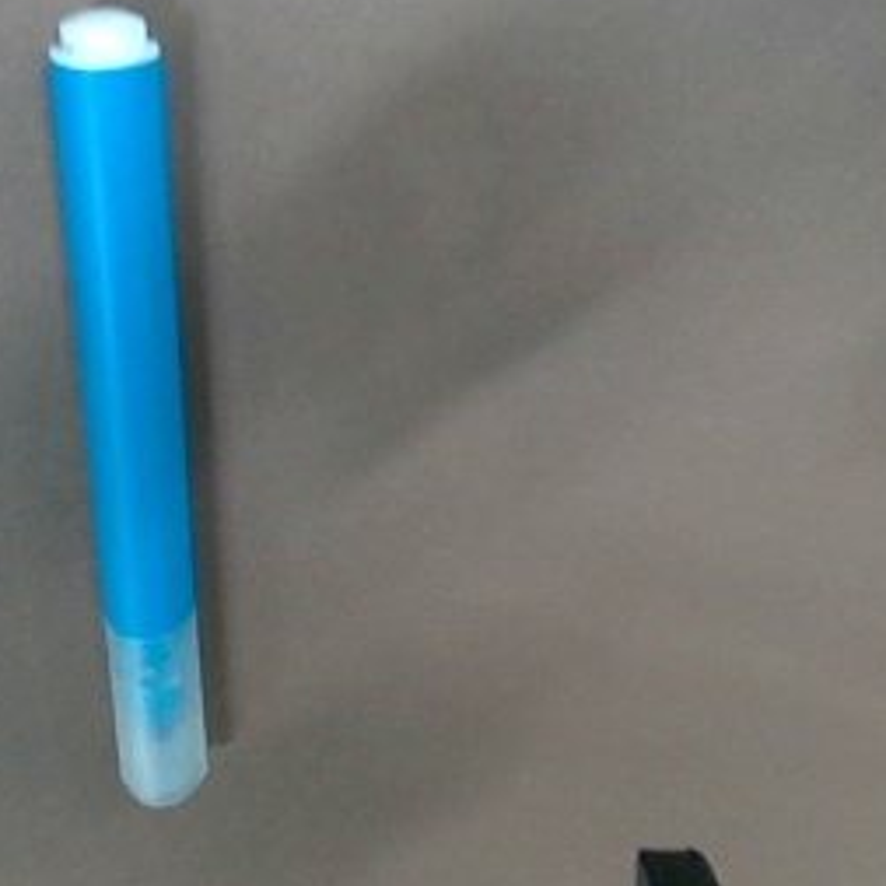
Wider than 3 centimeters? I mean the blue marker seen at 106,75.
no
